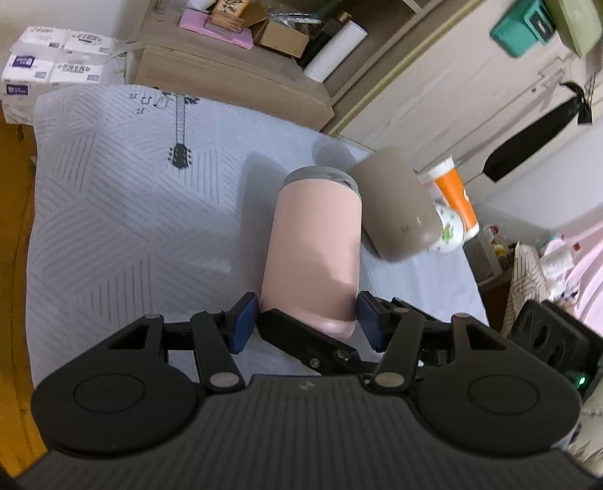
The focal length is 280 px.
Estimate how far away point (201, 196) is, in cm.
19.3
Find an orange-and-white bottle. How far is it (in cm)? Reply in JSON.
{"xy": [452, 196], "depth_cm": 40.3}
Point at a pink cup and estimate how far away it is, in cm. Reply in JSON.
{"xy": [313, 245], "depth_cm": 15.5}
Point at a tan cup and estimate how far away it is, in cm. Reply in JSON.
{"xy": [396, 204], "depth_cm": 24.8}
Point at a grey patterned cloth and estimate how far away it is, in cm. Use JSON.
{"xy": [113, 211], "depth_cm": 14.7}
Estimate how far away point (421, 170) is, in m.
0.87
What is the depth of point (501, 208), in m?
1.22
